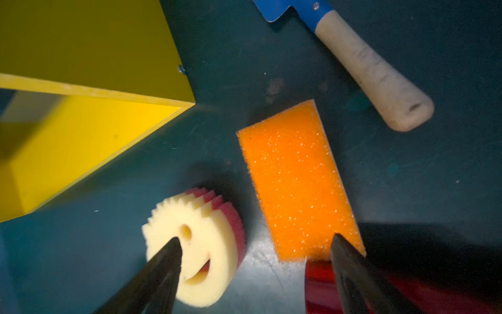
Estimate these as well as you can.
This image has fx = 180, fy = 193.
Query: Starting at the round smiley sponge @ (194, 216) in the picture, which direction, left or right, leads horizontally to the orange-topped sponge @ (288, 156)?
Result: right
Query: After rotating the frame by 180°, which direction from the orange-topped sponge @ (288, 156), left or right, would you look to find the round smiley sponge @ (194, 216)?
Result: right
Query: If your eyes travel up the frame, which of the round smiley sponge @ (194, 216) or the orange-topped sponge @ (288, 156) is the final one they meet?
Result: the orange-topped sponge
